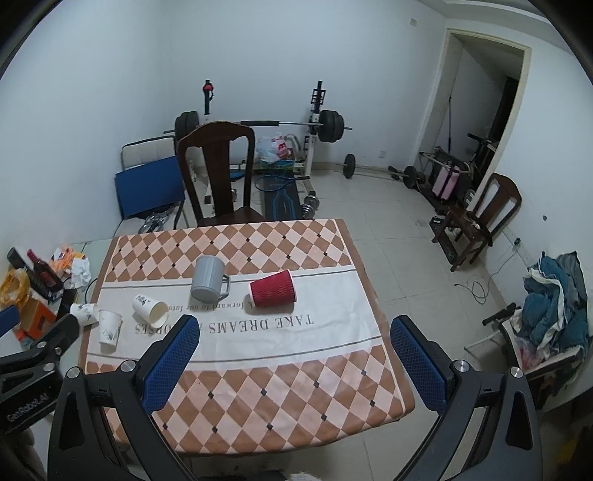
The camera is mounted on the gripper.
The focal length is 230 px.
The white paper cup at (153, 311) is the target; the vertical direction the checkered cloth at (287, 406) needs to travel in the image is up.
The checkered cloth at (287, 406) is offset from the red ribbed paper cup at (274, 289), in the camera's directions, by 3.1 centimetres right, 24.5 centimetres down and 12.5 centimetres back.
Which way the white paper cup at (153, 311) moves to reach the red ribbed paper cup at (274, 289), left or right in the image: right.
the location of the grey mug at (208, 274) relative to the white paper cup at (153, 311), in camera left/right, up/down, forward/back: 13.1 centimetres right, 8.8 centimetres up and 7.3 centimetres forward
